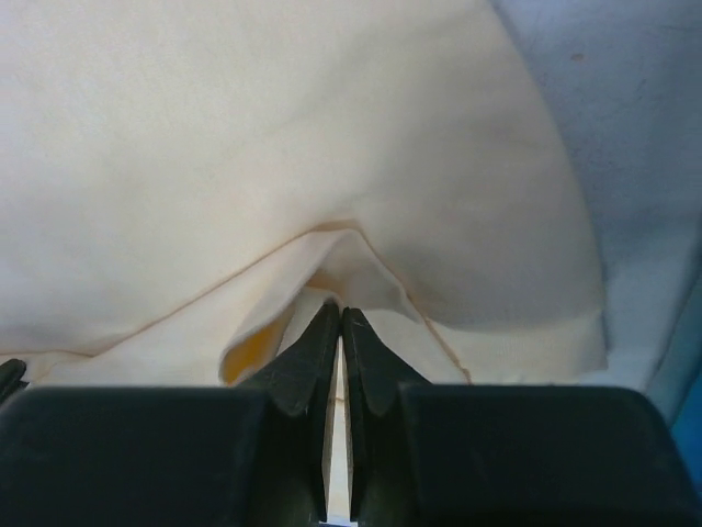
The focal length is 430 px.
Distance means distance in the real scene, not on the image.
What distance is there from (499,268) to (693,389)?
0.264ft

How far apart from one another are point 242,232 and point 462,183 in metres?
0.075

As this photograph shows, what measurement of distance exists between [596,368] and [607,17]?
123mm

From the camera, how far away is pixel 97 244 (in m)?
0.168

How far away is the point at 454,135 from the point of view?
0.111m

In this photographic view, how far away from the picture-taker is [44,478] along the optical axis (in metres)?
0.027

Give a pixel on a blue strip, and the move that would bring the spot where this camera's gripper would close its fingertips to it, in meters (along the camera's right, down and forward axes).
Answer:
(682, 373), offset (0.118, 0.019, -0.005)

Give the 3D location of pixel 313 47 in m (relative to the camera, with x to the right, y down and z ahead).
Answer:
(-0.009, -0.052, 0.102)

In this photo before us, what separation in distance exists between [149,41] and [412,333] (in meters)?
0.127

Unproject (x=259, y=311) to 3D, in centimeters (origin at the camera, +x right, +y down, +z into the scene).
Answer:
(-3.5, 1.9, 16.8)

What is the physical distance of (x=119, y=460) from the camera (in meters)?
0.028

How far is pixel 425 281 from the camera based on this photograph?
0.145m

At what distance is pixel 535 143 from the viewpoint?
0.109 metres

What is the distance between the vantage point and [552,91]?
0.102 meters

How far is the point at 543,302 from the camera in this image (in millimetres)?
142

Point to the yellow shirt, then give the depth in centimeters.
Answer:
[219,132], 12.4 centimeters

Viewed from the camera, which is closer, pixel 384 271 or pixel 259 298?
pixel 384 271

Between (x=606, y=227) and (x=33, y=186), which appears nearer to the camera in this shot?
(x=606, y=227)

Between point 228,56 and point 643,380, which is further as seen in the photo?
point 643,380
